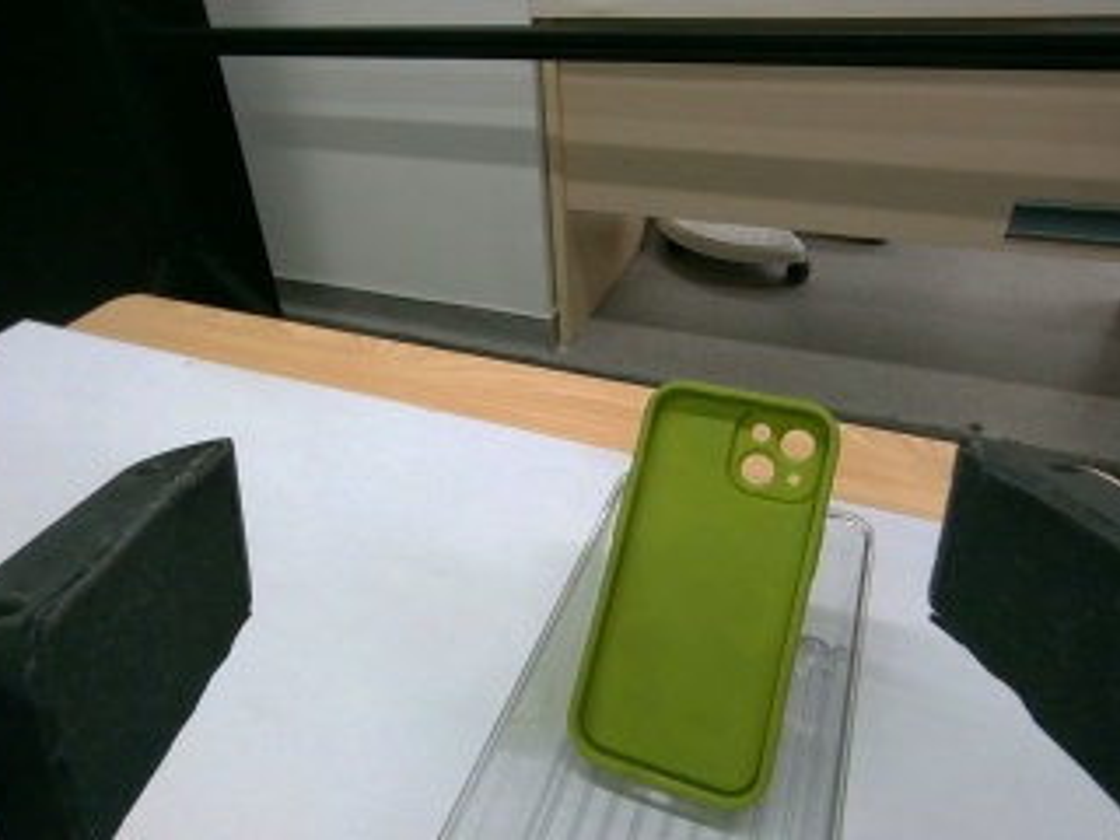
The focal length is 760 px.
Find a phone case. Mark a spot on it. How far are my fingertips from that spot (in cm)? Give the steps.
Where the fingertips would meet: pixel (582, 463), depth: about 11.2 cm
Phone case: pixel (698, 621), depth: about 29.0 cm
Forward = object depth - fingertip depth = 29.0 - 11.2 = 17.8 cm
Right of the fingertips: about 5.8 cm
Down from the fingertips: about 7.1 cm
Total distance = sqrt(forward^2 + right^2 + down^2) = sqrt(17.8^2 + 5.8^2 + 7.1^2) = 20.0 cm
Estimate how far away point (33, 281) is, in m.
1.350
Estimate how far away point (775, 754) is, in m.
0.268
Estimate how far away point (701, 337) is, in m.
1.743
